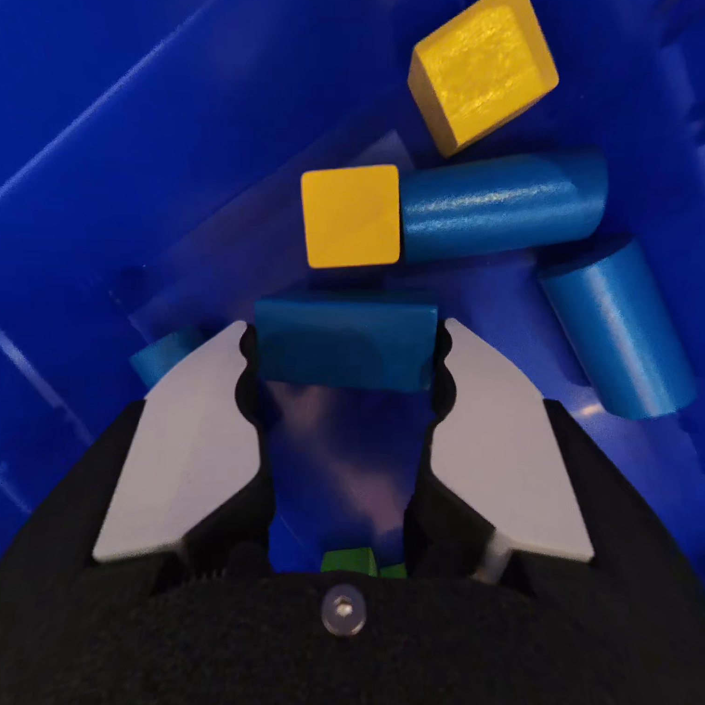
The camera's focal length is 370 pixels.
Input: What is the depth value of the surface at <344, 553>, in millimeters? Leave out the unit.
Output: 190
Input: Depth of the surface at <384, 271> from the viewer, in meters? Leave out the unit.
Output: 0.151
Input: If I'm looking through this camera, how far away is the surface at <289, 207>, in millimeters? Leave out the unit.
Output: 147
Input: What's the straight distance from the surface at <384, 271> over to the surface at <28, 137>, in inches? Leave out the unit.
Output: 4.3
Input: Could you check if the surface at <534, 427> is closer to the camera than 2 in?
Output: nope
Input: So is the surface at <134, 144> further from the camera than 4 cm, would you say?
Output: yep
